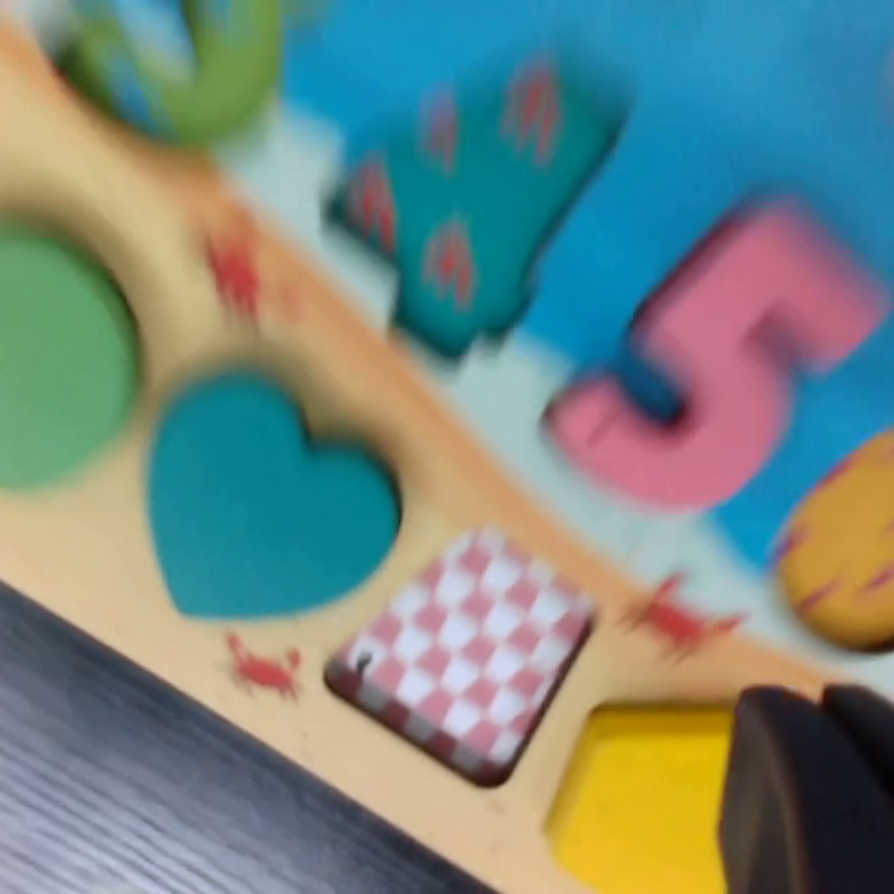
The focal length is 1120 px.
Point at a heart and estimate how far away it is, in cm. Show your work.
Pixel: (263, 492)
Opposite edges: (149, 494), (397, 494)
Size in pixels = 397 - 149 = 248 px
Actual size: about 3.6 cm
Depth = focal length * actual size / size in pixels = 1120 * 3.6 / 248 = 16.3 cm
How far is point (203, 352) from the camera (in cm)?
16.0
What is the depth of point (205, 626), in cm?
17.6
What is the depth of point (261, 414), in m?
0.160
